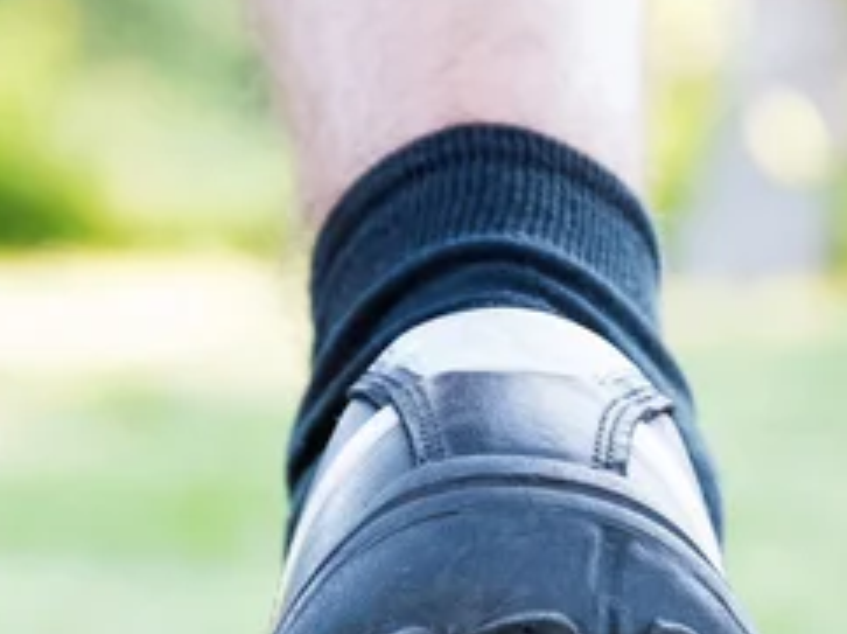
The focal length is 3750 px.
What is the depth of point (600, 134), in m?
0.682
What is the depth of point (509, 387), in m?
0.630
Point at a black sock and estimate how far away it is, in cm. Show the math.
Position in the image: (481, 260)
Edges: (309, 278), (656, 250)
Span in the image = √((656 - 309)² + (278 - 250)²) = 348 px
True span ≈ 6.2 cm
Depth = focal length · true span / span in the image = 3750 · 6.2 / 348 = 66.8 cm
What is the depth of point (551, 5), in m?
0.668
